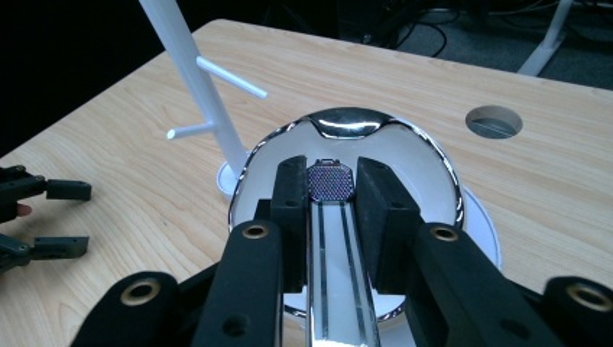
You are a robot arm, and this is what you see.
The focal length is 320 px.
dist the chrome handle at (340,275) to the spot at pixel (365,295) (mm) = 8
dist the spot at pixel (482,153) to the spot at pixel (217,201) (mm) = 255
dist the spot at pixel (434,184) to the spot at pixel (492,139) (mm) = 163
